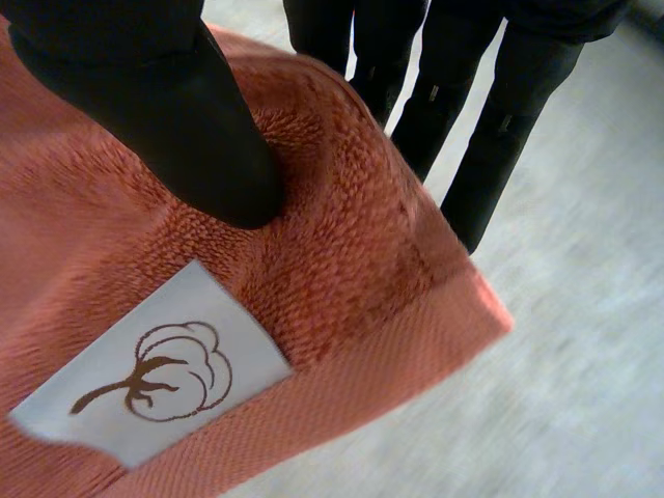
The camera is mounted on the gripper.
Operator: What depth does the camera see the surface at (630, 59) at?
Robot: 70.4cm
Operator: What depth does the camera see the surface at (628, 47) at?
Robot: 71.1cm
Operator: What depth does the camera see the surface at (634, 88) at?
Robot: 68.9cm
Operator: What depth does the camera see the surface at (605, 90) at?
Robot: 67.8cm
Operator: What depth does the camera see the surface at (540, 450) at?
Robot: 51.1cm
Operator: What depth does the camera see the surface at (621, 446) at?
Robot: 52.7cm
